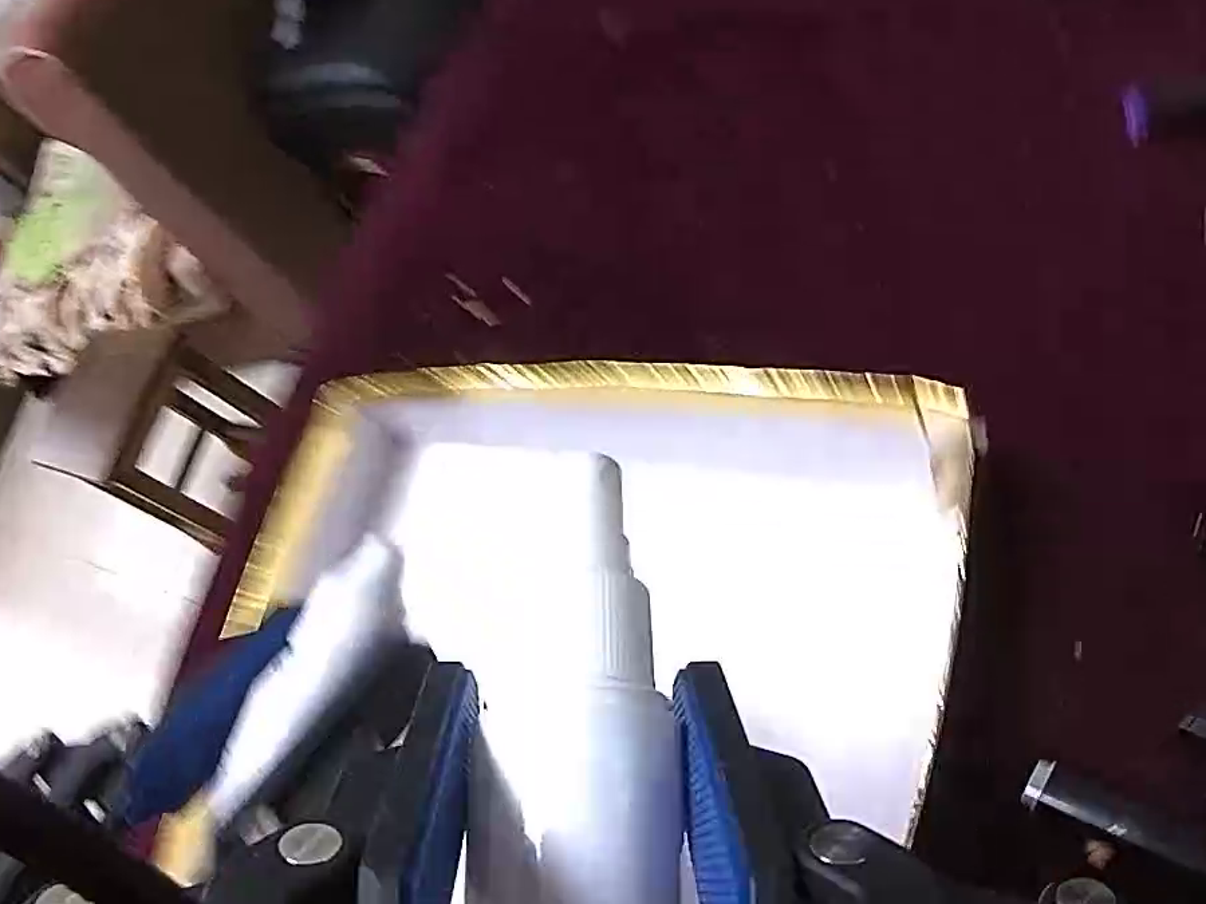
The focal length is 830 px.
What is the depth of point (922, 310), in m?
0.246
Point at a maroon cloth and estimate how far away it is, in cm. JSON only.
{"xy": [761, 106], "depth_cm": 31.7}
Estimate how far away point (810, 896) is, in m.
0.075
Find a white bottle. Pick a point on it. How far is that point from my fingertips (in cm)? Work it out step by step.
Where the fingertips would meet: at (575, 712), depth ≈ 12.9 cm
White bottle: at (576, 784), depth ≈ 9.6 cm
Forward = object depth − fingertip depth = 9.6 − 12.9 = -3.3 cm
Right of the fingertips ≈ 0.0 cm
Down from the fingertips ≈ 0.0 cm
Straight-line distance = √(forward² + right² + down²) = √((-3.3)² + 0.0² + 0.0²) = 3.3 cm
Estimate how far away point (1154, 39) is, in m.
0.235
